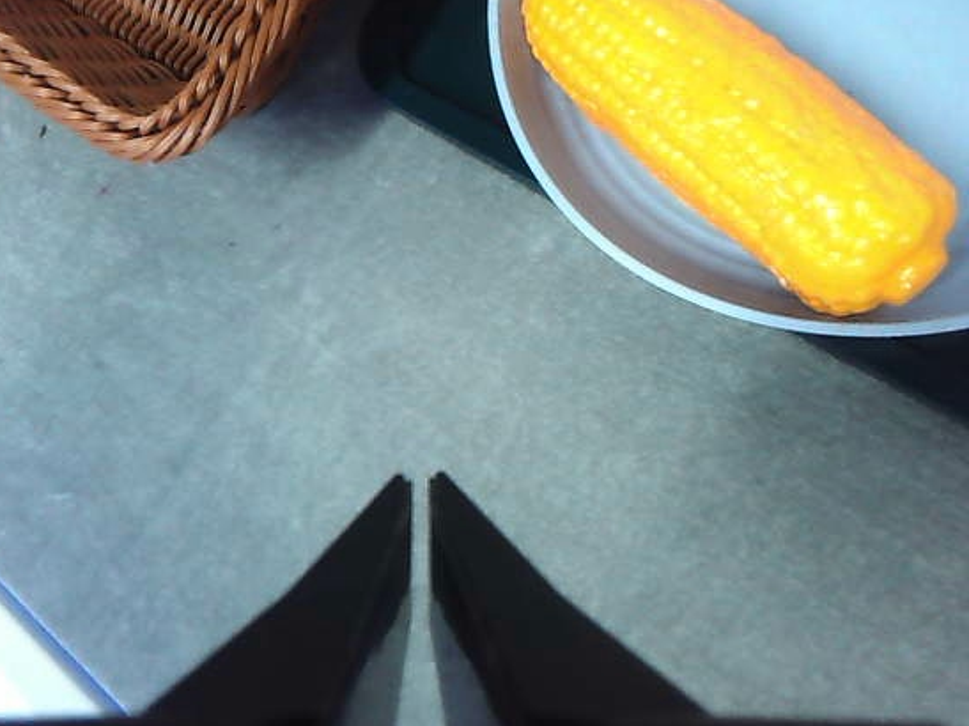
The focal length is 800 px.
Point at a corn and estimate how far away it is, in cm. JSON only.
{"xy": [746, 130], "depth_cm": 19.8}
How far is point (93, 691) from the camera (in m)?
0.29
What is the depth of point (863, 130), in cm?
19.4
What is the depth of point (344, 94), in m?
0.29
